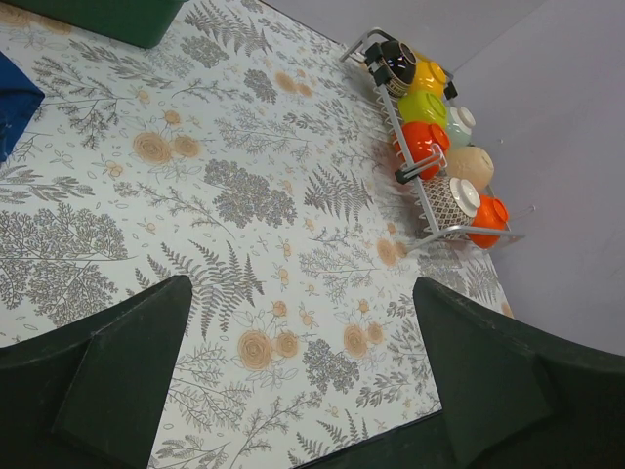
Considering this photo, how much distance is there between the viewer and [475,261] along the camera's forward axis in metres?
0.78

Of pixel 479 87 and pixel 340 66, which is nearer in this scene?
pixel 340 66

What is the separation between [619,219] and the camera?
0.70 metres

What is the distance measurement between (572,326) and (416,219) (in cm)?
38.8

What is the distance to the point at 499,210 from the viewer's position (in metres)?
0.70

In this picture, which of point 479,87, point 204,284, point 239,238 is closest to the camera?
point 204,284

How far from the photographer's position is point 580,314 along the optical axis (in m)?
0.74

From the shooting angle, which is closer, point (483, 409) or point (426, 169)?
point (483, 409)

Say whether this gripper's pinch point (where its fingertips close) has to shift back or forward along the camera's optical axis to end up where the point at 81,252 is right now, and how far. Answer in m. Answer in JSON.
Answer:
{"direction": "forward", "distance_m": 0.172}

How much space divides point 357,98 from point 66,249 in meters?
0.60

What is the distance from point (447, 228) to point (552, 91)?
492mm

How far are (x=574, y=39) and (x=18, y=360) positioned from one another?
103.3 cm

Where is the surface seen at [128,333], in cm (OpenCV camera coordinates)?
(-4.5, 2.5, 9.8)

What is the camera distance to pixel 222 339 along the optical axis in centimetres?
36.9

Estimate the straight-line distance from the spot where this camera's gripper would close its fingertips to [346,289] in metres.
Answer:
0.36

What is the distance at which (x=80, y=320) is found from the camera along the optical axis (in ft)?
0.32

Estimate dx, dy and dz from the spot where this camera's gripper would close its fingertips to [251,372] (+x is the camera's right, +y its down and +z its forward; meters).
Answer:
(-0.051, 0.114, 0.225)

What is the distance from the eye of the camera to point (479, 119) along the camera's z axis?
924 mm

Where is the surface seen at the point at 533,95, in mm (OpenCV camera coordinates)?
(503, -314, 833)

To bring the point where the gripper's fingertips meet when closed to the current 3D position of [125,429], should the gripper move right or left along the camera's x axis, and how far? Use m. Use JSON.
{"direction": "left", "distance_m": 0.044}

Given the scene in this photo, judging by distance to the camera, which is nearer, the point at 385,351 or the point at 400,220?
the point at 385,351

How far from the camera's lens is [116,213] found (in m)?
0.35

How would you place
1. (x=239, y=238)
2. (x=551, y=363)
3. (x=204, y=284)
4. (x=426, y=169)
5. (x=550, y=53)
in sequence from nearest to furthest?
(x=551, y=363), (x=204, y=284), (x=239, y=238), (x=426, y=169), (x=550, y=53)

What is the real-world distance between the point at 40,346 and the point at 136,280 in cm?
27.9

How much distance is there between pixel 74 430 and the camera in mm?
75

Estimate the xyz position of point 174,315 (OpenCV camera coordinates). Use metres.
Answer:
(-0.045, 0.026, 0.131)

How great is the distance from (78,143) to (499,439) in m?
0.40
